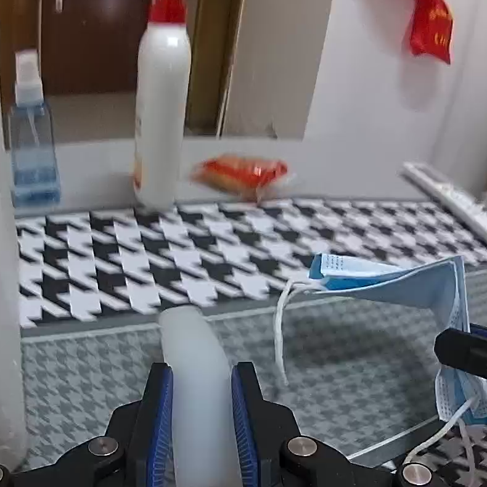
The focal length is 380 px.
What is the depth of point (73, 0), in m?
2.666
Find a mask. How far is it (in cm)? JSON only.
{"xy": [401, 286], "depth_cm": 17.9}
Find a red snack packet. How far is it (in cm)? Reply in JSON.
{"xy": [241, 171], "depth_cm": 33.6}
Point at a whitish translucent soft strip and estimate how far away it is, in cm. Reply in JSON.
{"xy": [195, 389], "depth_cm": 12.5}
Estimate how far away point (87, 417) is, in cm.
16.3
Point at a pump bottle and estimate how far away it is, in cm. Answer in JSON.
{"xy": [161, 93], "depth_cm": 24.3}
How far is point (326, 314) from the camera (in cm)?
23.4
